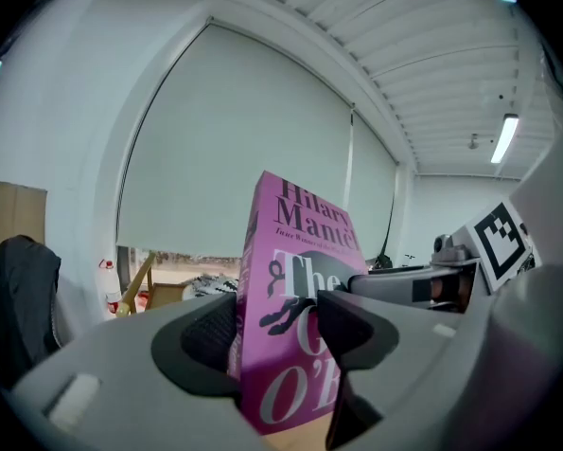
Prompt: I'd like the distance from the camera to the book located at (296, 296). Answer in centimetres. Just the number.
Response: 9.8

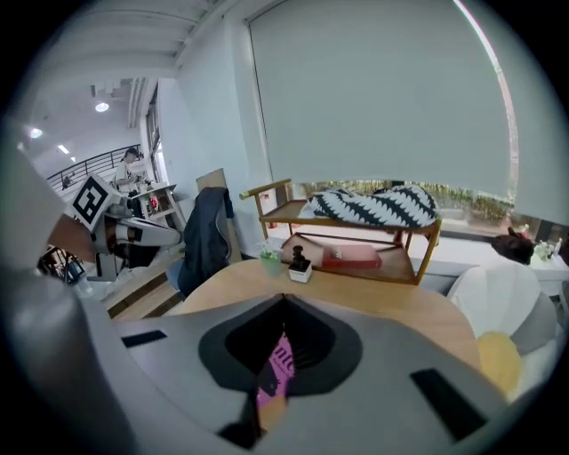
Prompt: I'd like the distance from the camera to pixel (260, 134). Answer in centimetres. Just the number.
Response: 89.3

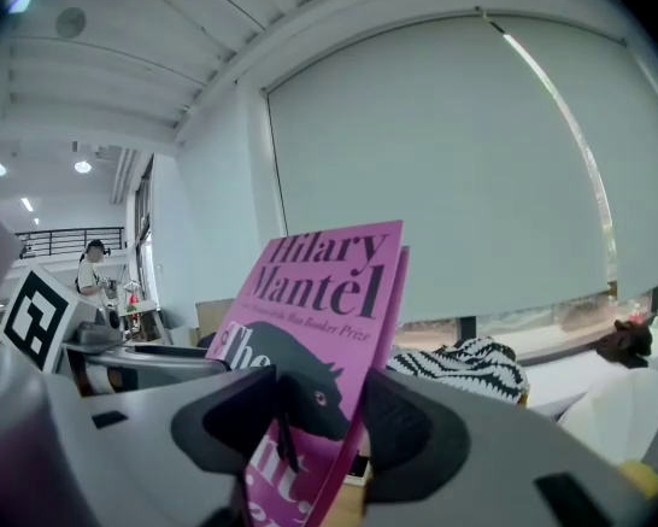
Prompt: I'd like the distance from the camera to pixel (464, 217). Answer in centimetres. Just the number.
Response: 66.5

